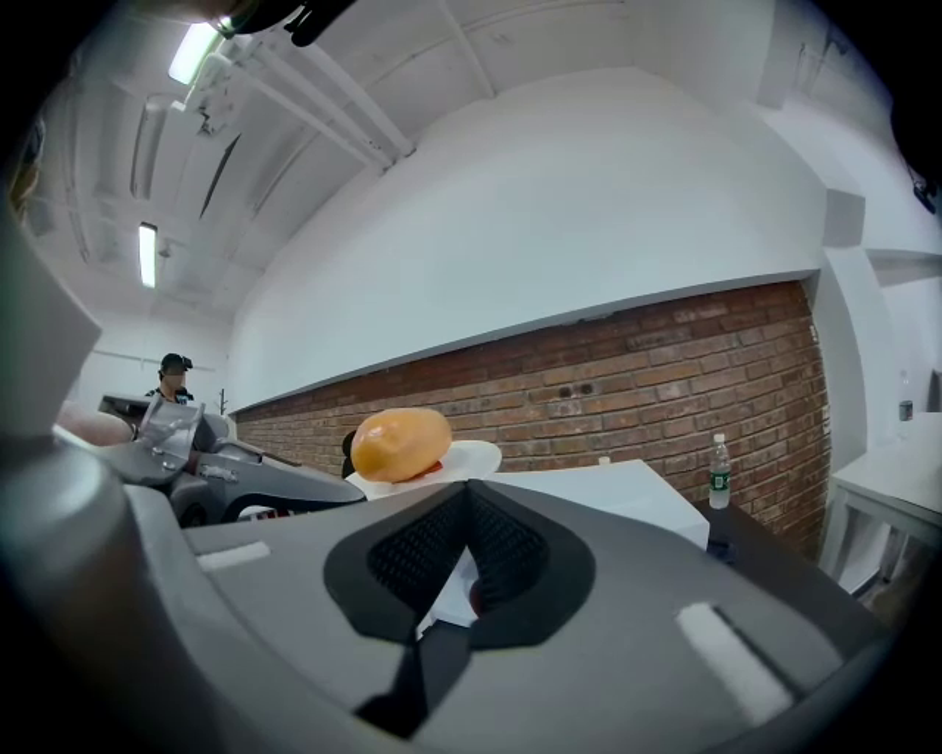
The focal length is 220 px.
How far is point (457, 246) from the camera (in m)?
0.808
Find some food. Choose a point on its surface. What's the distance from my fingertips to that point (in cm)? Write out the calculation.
Where the fingertips would meet: pixel (456, 478), depth ≈ 10.7 cm
Food: pixel (398, 444), depth ≈ 17.0 cm
Ahead = object depth - fingertip depth = 17.0 - 10.7 = 6.3 cm
Right of the fingertips ≈ -5.1 cm
Down from the fingertips ≈ 0.4 cm
Distance = sqrt(ahead^2 + right^2 + down^2) = sqrt(6.3^2 + (-5.1)^2 + 0.4^2) = 8.1 cm
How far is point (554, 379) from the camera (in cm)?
73.6
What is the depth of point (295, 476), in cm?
11.1
